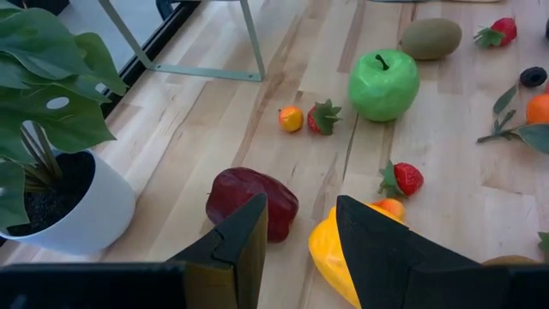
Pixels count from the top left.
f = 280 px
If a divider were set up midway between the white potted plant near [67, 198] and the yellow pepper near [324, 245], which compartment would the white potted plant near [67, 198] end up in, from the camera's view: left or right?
left
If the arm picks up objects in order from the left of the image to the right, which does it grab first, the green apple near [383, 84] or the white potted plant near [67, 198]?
the white potted plant
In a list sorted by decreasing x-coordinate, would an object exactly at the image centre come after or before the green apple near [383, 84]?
after
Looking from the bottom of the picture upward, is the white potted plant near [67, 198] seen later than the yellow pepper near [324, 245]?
yes
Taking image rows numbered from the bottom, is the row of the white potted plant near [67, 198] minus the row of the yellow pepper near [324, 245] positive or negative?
positive
